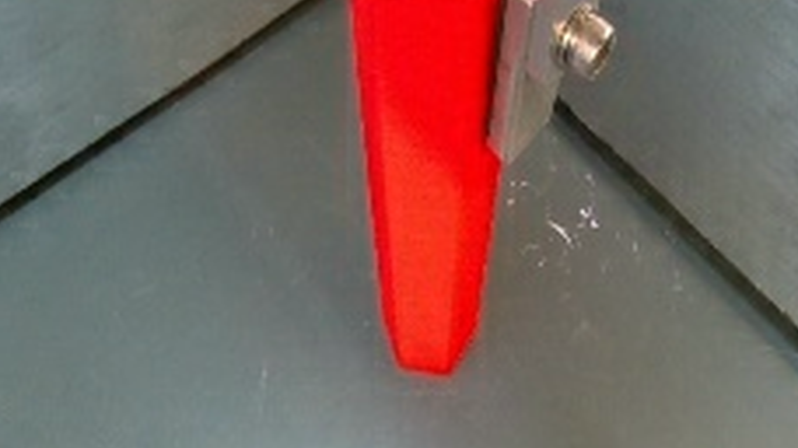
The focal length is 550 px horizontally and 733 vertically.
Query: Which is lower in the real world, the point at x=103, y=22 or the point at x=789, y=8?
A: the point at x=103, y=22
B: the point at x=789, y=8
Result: A
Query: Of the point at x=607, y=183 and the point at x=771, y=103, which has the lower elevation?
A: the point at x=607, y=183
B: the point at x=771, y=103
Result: A
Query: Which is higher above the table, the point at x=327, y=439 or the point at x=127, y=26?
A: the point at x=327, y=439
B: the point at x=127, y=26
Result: B
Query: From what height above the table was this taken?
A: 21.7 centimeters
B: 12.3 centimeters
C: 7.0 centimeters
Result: A
